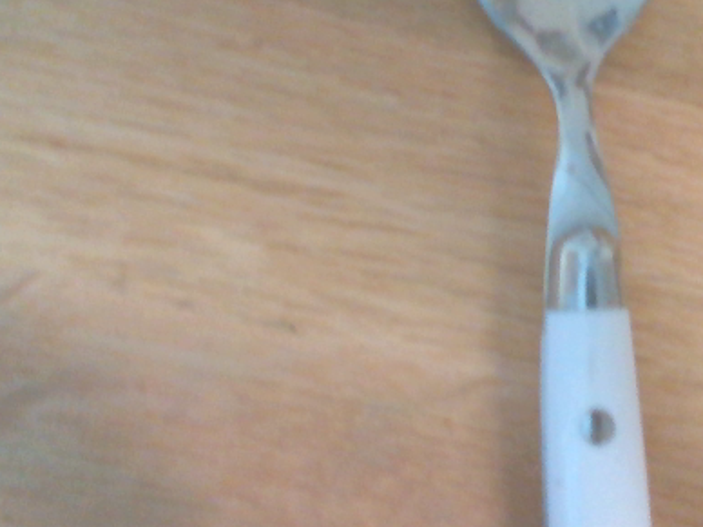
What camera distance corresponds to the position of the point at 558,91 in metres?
0.175

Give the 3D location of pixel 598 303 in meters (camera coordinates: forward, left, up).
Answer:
(0.167, -0.038, -0.006)

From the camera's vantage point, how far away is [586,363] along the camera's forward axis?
0.541ft

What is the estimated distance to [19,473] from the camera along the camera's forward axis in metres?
0.175

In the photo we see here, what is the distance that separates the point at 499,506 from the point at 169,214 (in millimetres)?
71

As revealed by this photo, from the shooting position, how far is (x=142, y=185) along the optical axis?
0.584 ft

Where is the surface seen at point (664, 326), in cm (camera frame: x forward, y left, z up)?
(17.8, -5.1, -1.0)

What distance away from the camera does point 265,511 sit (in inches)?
6.91

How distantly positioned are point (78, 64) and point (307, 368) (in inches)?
2.42

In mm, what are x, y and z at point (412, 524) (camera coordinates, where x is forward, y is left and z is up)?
(176, -10, -41)

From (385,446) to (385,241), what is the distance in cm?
3.3

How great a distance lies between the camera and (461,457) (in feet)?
0.579

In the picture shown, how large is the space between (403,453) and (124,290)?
0.052 metres

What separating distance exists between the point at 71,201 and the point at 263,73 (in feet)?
0.121

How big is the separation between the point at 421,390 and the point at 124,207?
56 millimetres

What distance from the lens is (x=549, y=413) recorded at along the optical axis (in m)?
0.167

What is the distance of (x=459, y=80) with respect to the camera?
0.180 m

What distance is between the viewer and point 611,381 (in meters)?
0.165
